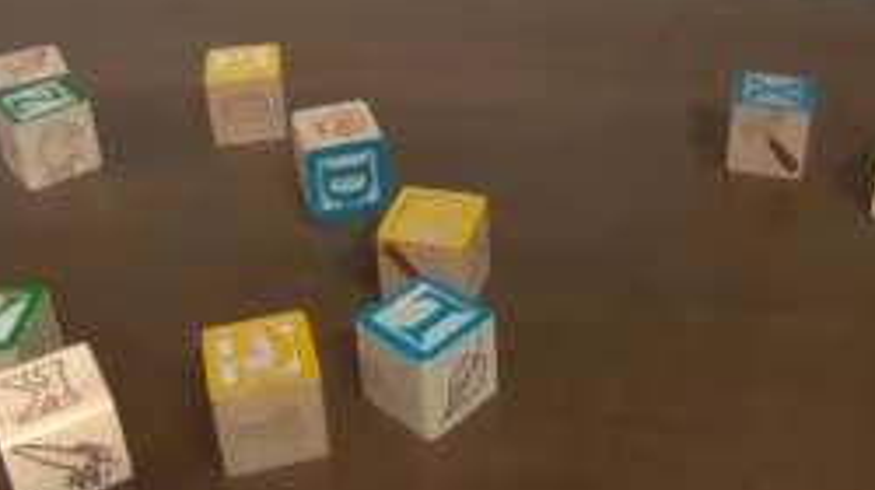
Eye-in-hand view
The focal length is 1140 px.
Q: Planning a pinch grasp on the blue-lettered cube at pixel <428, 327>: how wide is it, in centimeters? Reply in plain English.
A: The estimated width of the blue-lettered cube at pixel <428, 327> is 4.4 centimeters.
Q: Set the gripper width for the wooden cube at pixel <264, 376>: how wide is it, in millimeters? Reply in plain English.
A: Width-wise, the wooden cube at pixel <264, 376> comes in at 30 millimeters.
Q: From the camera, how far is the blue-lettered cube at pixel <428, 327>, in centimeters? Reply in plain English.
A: The z-distance from the camera to the blue-lettered cube at pixel <428, 327> is 33.2 centimeters.
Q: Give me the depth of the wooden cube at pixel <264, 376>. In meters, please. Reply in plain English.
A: Along the camera's viewing axis, the wooden cube at pixel <264, 376> is 0.313 meters out.
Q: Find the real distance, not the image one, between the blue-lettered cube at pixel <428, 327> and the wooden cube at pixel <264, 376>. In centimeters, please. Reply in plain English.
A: The blue-lettered cube at pixel <428, 327> and the wooden cube at pixel <264, 376> are 4.9 centimeters apart.
